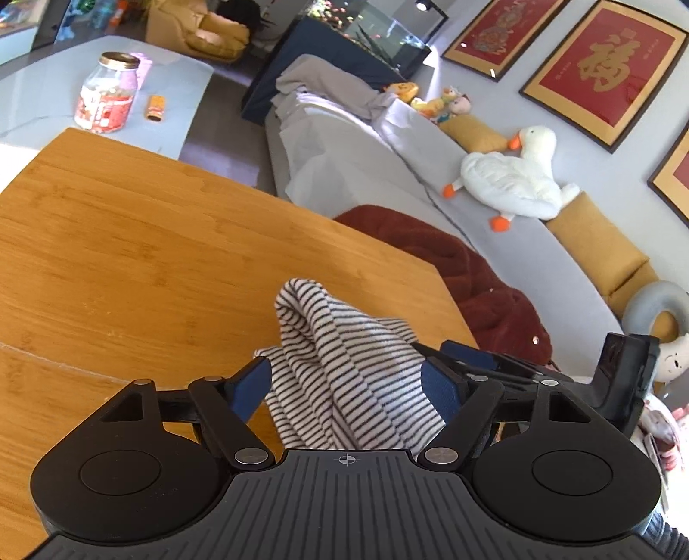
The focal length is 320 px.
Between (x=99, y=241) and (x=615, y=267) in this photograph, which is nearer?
(x=99, y=241)

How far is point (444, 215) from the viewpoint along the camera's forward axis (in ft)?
4.21

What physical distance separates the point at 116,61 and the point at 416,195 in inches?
44.41

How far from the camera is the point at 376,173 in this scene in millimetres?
1110

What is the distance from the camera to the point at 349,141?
121.4 centimetres

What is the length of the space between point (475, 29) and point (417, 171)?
1.43 metres

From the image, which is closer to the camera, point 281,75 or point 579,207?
point 579,207

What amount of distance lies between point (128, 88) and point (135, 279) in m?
0.48

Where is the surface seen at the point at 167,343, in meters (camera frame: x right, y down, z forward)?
(-0.111, 0.037, 0.178)

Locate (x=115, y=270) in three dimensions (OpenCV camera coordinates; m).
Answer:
(-0.160, -0.010, 0.184)

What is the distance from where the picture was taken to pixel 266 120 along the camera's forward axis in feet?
6.52

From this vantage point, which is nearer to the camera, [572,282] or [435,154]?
[572,282]

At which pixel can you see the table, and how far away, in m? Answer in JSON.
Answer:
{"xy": [129, 259], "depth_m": 0.197}

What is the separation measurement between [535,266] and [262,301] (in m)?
1.06

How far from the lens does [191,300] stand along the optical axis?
0.694 ft

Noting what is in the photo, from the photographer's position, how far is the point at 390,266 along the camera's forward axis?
1.454 feet

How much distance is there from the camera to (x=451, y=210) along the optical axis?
1.31m

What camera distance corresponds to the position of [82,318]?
0.15 meters
